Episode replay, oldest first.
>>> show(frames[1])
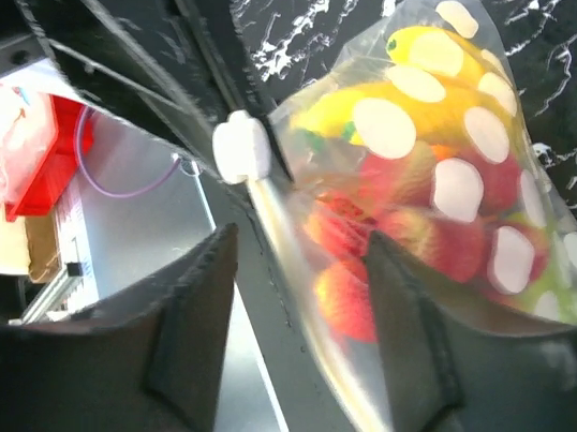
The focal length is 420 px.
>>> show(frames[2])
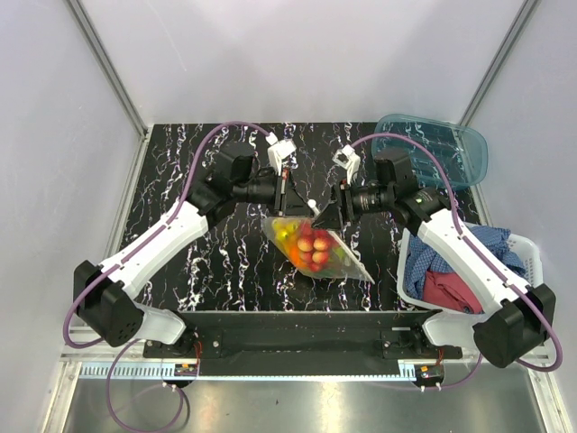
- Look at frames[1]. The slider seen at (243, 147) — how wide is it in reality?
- 1.5 cm.
